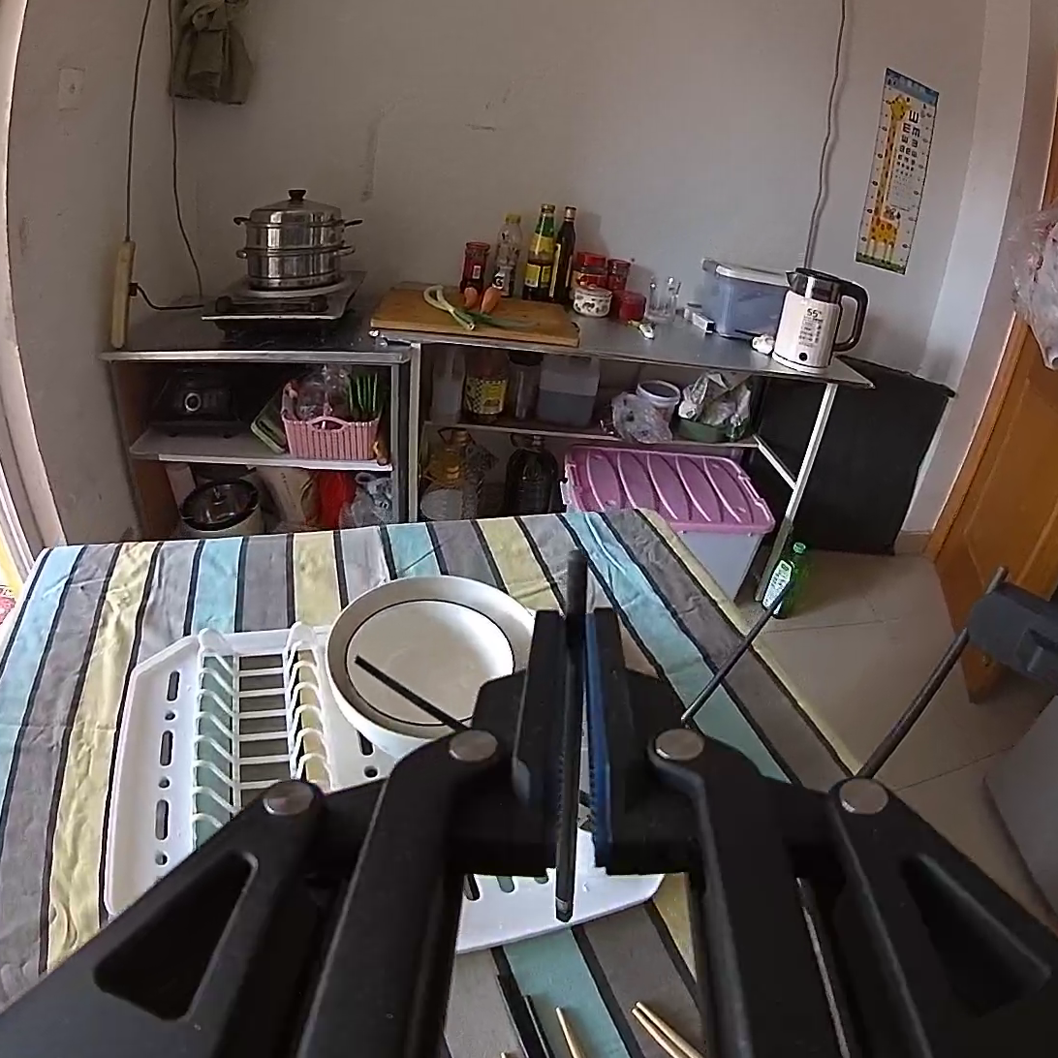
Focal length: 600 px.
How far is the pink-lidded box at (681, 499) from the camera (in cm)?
166.7
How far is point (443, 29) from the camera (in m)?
1.220
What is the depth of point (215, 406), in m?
1.240
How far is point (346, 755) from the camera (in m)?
0.375
